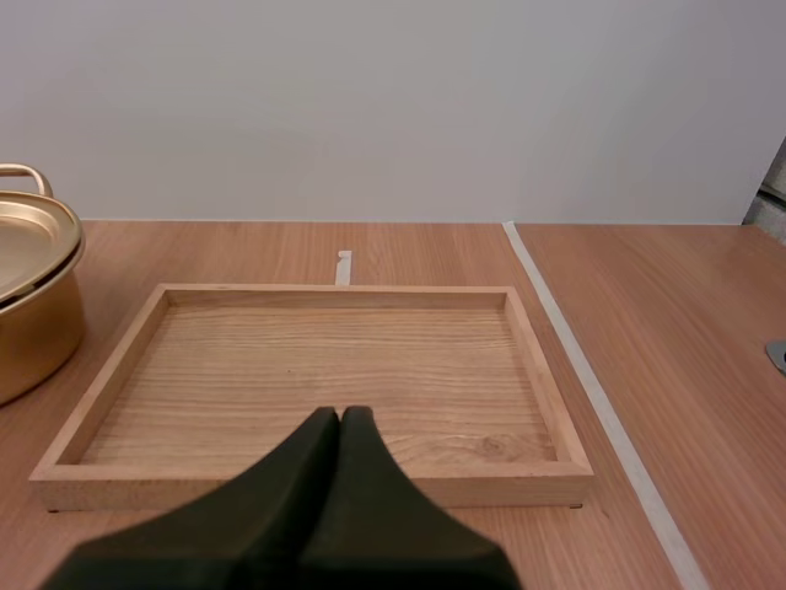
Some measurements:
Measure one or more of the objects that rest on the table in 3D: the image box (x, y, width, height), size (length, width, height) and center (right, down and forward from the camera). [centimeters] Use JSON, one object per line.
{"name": "wooden tray", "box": [31, 284, 561, 226], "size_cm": [25.8, 16.1, 2.4], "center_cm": [-3.6, 5.1, 28.9]}

